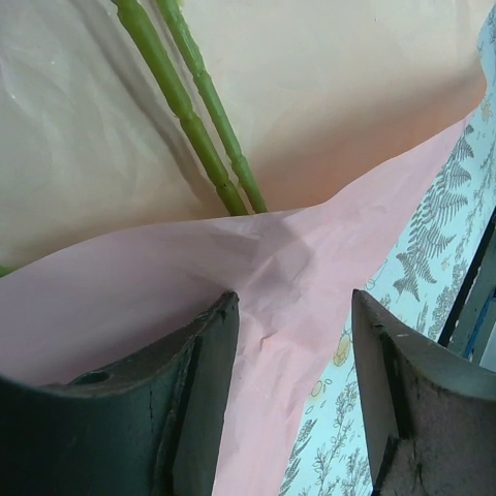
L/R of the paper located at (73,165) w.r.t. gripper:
left
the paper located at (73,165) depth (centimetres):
10.3
